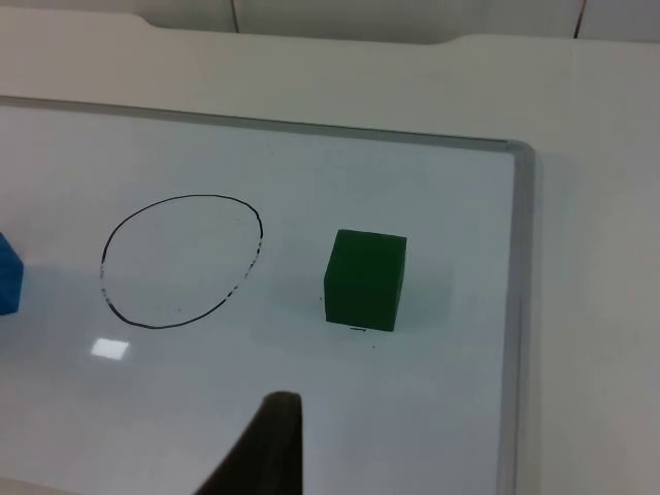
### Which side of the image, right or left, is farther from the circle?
right

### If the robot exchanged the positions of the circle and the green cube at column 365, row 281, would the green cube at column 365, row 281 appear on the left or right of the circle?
left

